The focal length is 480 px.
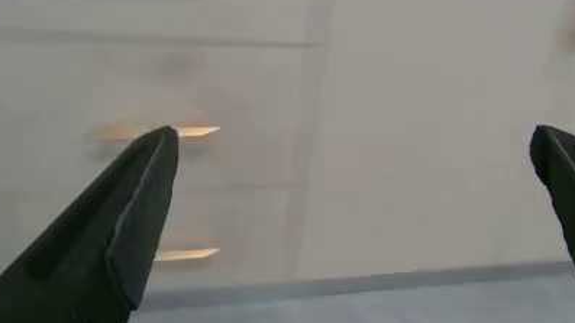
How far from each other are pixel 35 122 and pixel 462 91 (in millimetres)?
593

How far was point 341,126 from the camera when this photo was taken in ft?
2.308

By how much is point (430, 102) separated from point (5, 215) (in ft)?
2.119

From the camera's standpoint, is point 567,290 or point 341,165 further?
point 567,290

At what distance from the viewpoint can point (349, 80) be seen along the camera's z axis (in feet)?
2.156

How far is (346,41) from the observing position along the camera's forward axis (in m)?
0.622

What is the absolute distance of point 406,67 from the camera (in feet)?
2.157

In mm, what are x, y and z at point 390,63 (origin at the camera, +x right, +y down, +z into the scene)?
(144, -138, 650)

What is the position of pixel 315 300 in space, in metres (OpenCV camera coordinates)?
(0.058, 0.284, 0.972)

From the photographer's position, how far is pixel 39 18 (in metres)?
0.547

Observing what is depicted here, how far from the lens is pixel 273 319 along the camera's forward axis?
0.937m

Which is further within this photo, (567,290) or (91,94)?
(567,290)

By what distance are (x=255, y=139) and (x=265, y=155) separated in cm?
3.3

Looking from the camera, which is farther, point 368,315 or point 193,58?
point 368,315

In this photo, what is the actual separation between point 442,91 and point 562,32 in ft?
0.631

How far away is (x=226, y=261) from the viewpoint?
84.8 centimetres

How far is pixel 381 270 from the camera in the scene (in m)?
0.961

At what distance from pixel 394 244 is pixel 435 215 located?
0.098 metres

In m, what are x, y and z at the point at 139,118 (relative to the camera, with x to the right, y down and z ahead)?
(-0.195, -0.058, 0.644)

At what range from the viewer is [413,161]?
77.1 cm

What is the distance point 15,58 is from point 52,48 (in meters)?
0.045
